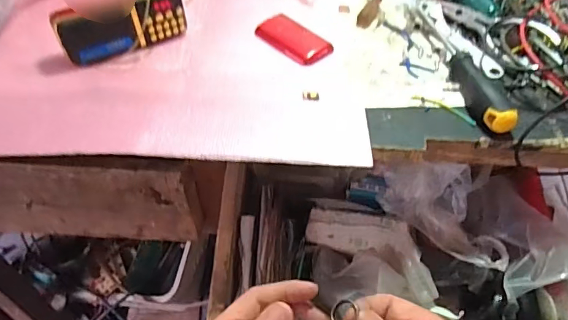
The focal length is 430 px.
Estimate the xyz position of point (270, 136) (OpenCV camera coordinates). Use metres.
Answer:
(-0.011, -0.019, 0.356)

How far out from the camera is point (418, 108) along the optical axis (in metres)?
0.399

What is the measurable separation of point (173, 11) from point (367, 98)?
216 mm

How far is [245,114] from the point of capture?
0.377m

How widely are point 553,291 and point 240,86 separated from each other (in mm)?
382

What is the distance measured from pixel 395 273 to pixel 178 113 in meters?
0.255

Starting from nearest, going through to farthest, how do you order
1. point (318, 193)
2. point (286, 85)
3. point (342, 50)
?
1. point (286, 85)
2. point (342, 50)
3. point (318, 193)

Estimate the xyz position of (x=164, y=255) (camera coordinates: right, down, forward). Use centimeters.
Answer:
(-22.9, 18.3, 84.0)

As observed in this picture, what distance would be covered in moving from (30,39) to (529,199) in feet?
1.850

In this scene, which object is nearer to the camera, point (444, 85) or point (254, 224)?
point (444, 85)

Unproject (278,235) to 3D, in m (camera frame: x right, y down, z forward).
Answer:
(-0.006, 0.081, 0.458)

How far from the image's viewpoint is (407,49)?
0.457 metres

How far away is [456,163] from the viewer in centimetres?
44.5

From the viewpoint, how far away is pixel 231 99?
391mm

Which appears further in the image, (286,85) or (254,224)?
(254,224)

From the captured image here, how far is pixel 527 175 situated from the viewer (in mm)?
495

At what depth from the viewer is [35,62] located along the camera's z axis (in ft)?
1.420

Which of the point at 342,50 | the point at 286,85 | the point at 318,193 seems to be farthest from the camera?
the point at 318,193

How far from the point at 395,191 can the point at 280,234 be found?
13.5cm

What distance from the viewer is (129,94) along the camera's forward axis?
39.4 centimetres

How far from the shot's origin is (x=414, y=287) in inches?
16.03

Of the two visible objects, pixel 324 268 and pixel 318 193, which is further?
pixel 318 193

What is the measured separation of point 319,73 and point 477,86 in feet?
0.485
